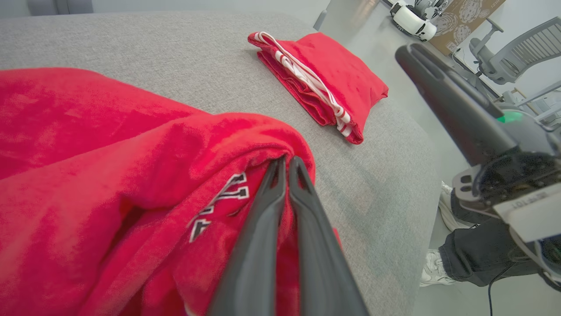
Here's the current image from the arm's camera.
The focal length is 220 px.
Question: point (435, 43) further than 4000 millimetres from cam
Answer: No.

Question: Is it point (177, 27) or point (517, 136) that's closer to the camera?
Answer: point (517, 136)

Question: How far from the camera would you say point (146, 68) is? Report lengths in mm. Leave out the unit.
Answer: 196

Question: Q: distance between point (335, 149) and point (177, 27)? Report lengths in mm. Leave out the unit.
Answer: 243

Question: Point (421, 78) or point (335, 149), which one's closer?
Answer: point (421, 78)

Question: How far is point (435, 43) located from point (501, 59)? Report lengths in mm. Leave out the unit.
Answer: 771

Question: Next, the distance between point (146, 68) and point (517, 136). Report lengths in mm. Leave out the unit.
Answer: 272

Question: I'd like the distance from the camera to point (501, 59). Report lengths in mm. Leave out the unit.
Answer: 2251

